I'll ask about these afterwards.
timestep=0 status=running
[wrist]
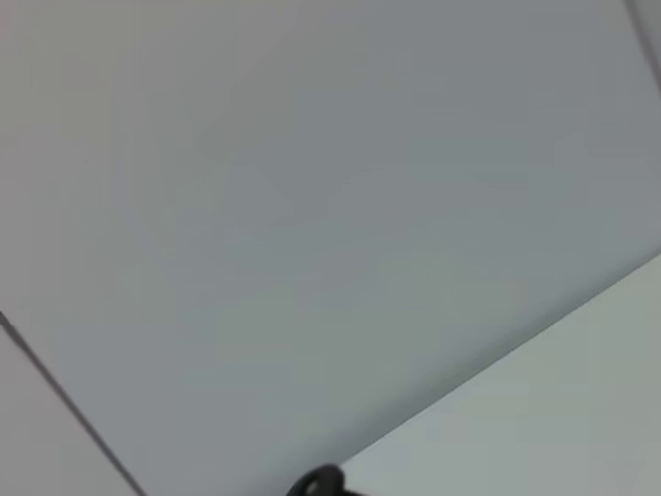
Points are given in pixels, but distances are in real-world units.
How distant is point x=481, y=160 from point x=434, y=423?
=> 16.2 cm
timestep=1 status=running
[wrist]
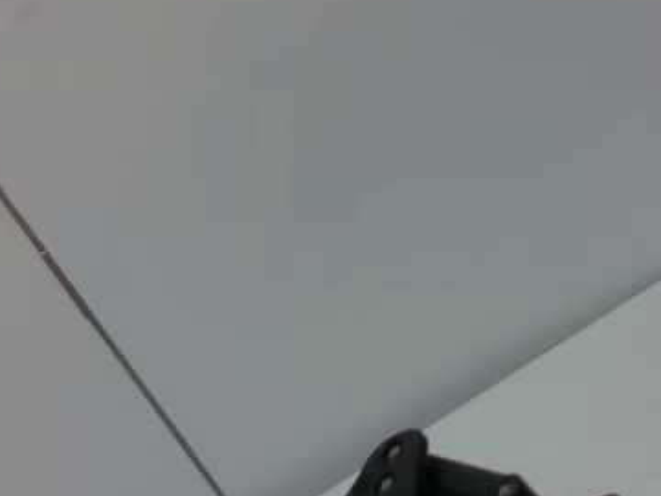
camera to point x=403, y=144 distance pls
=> 62.9 cm
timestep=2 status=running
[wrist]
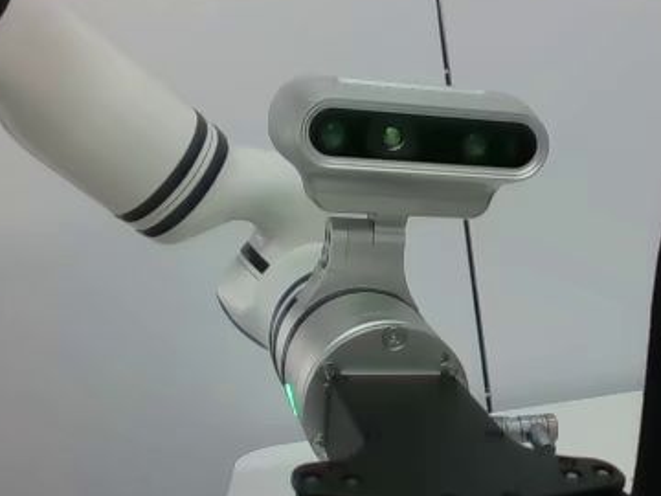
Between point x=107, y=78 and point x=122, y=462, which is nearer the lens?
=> point x=107, y=78
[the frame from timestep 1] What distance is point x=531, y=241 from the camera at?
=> 67.0 cm
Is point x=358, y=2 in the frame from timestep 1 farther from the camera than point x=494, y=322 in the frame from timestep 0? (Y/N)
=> N
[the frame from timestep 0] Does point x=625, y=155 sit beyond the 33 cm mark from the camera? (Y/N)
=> Y
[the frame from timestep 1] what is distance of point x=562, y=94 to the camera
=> 64.2 cm
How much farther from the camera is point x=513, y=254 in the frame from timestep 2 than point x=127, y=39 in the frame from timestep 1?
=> 22.7 cm
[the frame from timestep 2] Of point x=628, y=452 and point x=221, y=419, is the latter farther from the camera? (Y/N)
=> Y
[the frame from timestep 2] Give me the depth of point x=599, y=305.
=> 80.7 cm
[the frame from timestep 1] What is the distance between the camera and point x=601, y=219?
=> 67.8 cm
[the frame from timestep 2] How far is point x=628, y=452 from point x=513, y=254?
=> 18.3 cm
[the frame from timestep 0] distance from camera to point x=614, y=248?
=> 70.6 cm
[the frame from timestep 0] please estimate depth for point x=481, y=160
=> 65.9 cm
